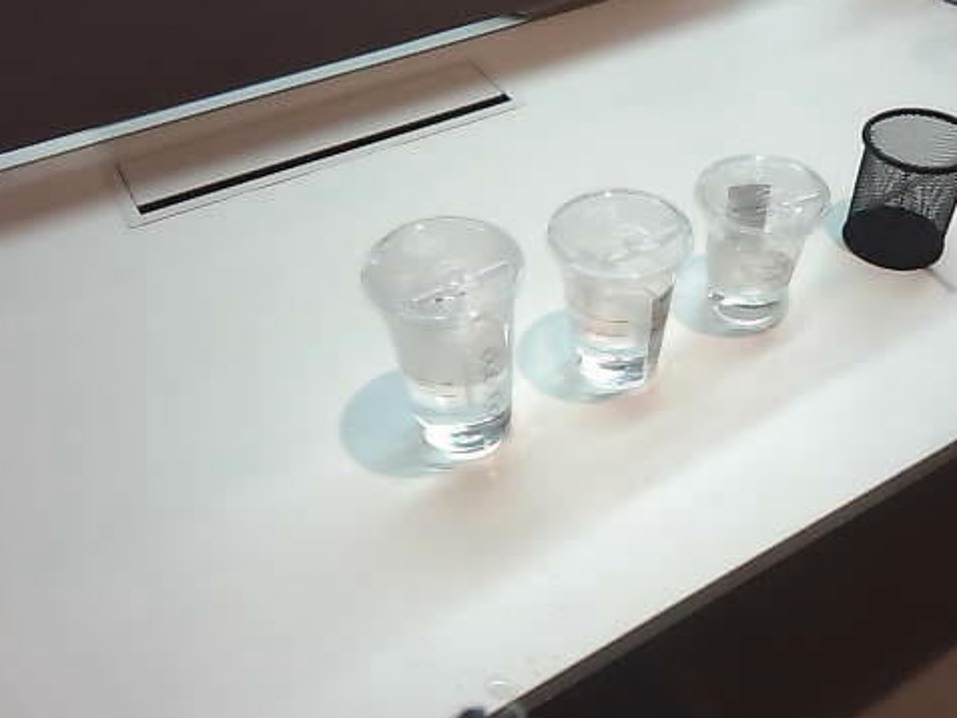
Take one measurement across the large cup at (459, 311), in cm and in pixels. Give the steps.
True span ≈ 15.6 cm
Edge pixels: (424, 220), (505, 431)
Span in the image = √((505 - 424)² + (431 - 220)²) = 226 px
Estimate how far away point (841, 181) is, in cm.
85.1
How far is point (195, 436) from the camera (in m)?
0.640
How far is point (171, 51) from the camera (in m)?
0.862
